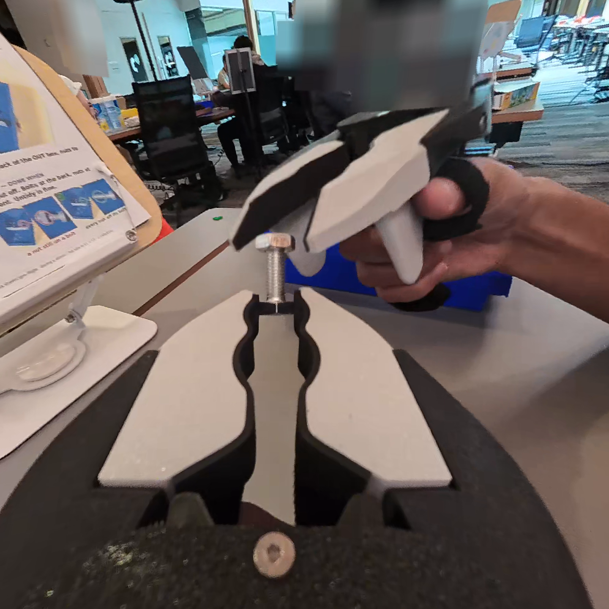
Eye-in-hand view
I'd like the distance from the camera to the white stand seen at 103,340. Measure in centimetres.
41.4 centimetres

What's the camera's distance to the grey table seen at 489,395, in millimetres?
299 millimetres

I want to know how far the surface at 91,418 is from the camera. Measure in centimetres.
7.0 centimetres

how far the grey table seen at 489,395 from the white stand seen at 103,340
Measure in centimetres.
43.0 centimetres

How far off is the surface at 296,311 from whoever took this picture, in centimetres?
12.5 centimetres

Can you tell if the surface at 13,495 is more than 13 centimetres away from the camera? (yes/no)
No

